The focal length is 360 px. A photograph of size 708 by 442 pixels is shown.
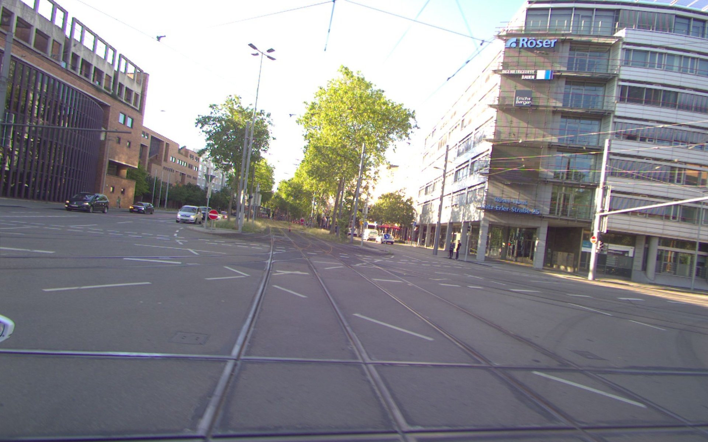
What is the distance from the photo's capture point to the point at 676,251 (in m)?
34.0

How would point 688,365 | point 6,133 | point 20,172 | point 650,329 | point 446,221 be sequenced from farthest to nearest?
point 446,221 > point 20,172 > point 6,133 > point 650,329 > point 688,365

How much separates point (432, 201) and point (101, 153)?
47.9 metres

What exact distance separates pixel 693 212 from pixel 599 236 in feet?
41.7

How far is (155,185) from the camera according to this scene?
76.9 meters

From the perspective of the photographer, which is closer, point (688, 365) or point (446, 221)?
point (688, 365)

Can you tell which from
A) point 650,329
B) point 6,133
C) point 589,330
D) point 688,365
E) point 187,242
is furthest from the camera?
point 6,133

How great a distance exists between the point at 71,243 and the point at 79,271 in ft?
15.6

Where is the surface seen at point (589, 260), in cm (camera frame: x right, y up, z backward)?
(2264, -282, -3521)

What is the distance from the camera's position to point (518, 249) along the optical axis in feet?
146

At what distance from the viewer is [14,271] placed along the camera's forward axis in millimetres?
6415

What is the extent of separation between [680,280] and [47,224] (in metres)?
47.5

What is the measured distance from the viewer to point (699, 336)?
917 centimetres

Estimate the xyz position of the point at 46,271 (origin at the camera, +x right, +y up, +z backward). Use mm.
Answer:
(-5662, -720, -6664)

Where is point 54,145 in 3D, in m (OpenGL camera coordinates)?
(-29.55, 8.06, -35.71)

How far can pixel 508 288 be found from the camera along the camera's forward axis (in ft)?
47.3

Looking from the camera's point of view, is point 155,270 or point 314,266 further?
point 314,266

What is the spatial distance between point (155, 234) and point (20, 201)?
84.6ft

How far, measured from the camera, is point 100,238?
13.1 m

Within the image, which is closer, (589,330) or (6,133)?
(589,330)

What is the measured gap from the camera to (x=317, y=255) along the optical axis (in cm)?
1811

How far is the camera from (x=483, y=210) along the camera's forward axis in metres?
35.8

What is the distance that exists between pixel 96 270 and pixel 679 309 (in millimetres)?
20052
